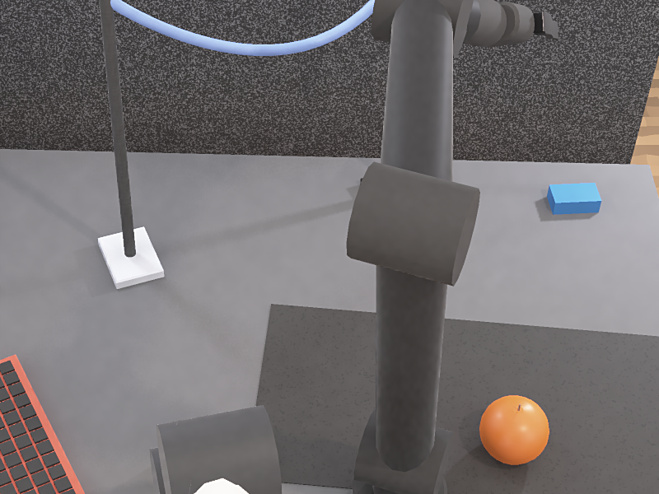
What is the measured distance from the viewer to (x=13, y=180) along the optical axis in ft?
6.00

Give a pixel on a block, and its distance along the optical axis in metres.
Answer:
(573, 198), 1.812 metres

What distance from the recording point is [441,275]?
1020 millimetres

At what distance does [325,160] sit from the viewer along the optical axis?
188.3 centimetres

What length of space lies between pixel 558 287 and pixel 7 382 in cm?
71.2

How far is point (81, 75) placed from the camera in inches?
75.79

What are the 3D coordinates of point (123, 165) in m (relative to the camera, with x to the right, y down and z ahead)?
(-0.252, -0.099, 1.598)

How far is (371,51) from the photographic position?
74.74 inches

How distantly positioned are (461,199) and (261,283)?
72.5cm

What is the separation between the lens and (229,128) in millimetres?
1997

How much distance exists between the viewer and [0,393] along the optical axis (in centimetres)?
153.8

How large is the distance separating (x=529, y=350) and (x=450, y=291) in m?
0.14

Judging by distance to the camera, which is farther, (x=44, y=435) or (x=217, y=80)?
(x=217, y=80)

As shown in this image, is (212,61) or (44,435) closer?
(44,435)

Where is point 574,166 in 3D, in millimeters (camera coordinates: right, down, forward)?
(355, -116, 1895)

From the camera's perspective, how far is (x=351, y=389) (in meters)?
1.58

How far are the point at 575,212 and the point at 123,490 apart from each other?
0.75 m
